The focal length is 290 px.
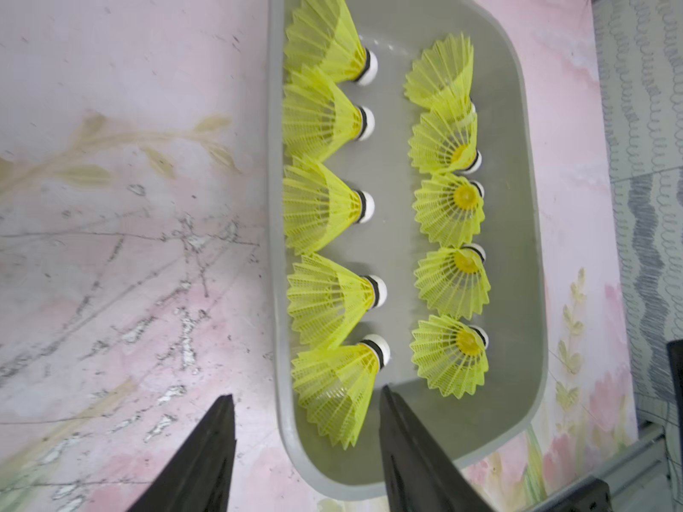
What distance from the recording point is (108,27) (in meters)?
0.171

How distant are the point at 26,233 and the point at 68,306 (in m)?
0.046

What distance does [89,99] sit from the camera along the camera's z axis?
0.538 feet

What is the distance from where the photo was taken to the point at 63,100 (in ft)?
0.514

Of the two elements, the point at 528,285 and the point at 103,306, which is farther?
the point at 528,285

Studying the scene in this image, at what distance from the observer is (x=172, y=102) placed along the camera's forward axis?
0.621 ft

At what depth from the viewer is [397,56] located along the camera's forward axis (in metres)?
0.293

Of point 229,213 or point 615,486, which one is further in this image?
point 615,486

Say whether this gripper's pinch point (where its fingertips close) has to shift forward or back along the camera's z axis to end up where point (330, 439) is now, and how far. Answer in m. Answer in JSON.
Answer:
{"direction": "forward", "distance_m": 0.108}

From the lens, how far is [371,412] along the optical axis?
0.810ft

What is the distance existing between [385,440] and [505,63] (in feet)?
1.099

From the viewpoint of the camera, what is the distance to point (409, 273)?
11.28 inches

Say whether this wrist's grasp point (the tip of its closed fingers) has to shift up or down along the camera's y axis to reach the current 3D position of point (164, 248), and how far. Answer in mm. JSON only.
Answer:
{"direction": "up", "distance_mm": 53}

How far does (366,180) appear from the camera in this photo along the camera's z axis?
26.8cm

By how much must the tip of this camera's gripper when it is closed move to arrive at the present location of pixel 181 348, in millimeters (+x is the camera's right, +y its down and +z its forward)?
(-98, 11, 89)

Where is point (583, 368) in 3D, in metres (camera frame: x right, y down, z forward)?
(0.325, 0.143, 0.439)

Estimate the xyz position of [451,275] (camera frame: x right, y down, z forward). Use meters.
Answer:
(0.101, 0.017, 0.284)

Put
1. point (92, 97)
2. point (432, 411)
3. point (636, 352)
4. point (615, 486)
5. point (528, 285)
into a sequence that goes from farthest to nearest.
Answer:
1. point (636, 352)
2. point (615, 486)
3. point (528, 285)
4. point (432, 411)
5. point (92, 97)

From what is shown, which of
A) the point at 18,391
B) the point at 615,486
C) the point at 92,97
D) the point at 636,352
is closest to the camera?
the point at 18,391

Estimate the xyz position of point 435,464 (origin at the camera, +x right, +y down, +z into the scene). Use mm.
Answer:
(21, 45, 70)

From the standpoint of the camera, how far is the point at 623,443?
0.475 m

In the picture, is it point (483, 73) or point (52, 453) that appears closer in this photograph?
point (52, 453)

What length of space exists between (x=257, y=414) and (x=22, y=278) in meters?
0.167

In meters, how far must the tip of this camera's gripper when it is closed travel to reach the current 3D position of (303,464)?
0.087

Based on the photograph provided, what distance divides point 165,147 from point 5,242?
103 millimetres

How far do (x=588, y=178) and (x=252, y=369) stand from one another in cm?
55.6

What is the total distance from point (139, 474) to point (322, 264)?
16.9 cm
